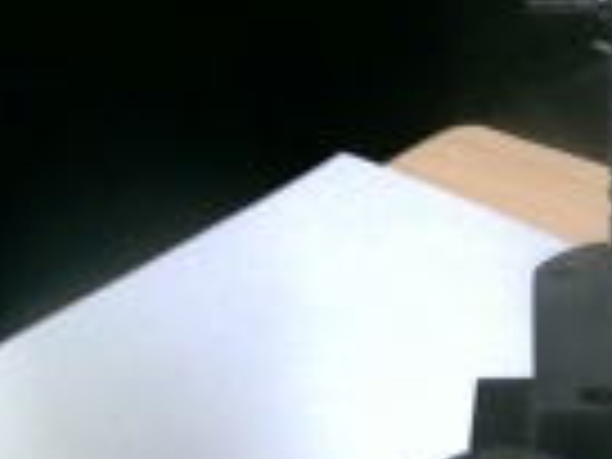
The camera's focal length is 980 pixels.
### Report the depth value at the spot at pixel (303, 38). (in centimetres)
~142.3 centimetres.

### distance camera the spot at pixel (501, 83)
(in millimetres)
~1686 millimetres.

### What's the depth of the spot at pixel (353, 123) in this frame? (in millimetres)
~1515 millimetres.

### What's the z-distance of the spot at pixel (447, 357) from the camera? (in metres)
~0.463 metres.

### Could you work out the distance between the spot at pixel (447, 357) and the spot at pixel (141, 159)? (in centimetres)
~89.0 centimetres.

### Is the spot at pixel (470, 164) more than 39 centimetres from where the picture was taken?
Yep.

